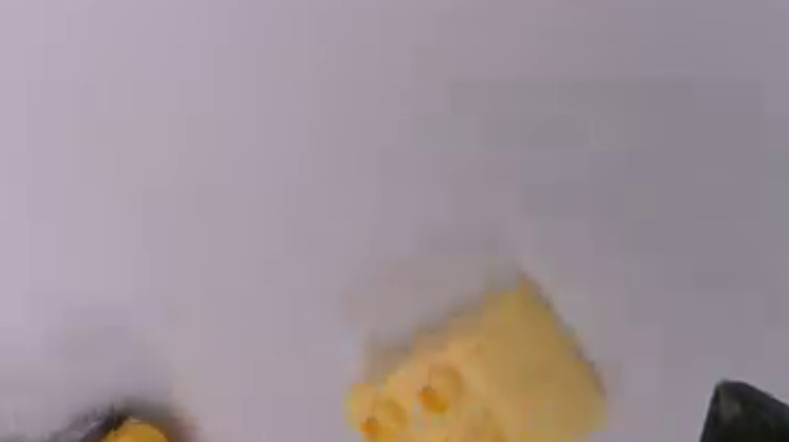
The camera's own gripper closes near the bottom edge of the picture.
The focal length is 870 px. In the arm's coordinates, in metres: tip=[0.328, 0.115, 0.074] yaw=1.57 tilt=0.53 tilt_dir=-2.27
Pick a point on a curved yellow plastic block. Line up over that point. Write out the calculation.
Curved yellow plastic block: at (475, 410)
Where the gripper would land: (482, 223)
Error right in the picture ≈ 0.003 m
Error up in the picture ≈ -0.036 m
Picture right, in the arm's axes = (cos(yaw), sin(yaw)) = (cos(1.57), sin(1.57)) = (0.001, 1.000)
Picture up, in the arm's axes = (-sin(yaw), cos(yaw)) = (-1.000, 0.001)
Move = error right × picture right + error up × picture up = 0.003 × (0.001, 1.000) + (-0.036) × (-1.000, 0.001) = (0.036, 0.003) m
Goal = tip + move = (0.328, 0.115) + (0.036, 0.003) = (0.364, 0.118) m
Distance to move = √(0.036² + 0.003²) = 0.036 m
Lined up before the move (within 0.02 m)? 0.036 ≥ 0.02, so no
